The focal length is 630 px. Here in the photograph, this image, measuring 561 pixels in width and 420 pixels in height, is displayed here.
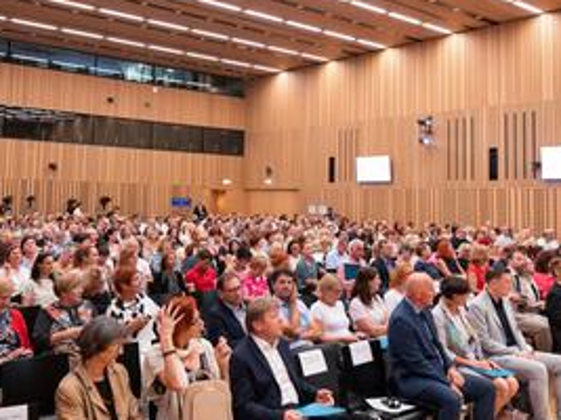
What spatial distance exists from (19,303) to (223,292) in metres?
3.25

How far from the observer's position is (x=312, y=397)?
3.91 m

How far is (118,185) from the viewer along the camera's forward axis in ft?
74.6

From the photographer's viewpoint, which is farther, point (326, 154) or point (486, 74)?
point (326, 154)

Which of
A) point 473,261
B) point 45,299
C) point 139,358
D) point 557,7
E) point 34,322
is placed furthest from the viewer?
point 557,7

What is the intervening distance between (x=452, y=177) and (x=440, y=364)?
45.4ft

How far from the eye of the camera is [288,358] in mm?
3843

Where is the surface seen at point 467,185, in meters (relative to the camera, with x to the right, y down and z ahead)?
(5.22, -0.69, 17.09)

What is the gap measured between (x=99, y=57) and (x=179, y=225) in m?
11.0

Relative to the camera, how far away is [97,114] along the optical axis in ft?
73.2

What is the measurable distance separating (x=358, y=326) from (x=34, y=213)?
17.3 meters

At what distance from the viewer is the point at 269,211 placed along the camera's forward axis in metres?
24.0

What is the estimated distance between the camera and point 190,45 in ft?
65.4

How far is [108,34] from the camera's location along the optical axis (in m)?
19.2

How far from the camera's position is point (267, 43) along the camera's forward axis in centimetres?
1930

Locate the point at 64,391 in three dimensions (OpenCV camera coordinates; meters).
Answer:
(-0.92, 0.78, 2.86)

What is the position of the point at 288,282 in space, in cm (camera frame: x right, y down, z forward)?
(8, 57, 508)

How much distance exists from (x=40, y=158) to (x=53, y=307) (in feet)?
58.1

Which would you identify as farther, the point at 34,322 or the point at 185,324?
the point at 34,322

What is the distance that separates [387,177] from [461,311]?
14575mm

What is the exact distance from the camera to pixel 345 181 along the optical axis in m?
20.7

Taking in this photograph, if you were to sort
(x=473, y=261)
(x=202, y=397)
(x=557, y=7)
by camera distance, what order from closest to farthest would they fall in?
1. (x=202, y=397)
2. (x=473, y=261)
3. (x=557, y=7)

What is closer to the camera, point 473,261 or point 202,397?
point 202,397
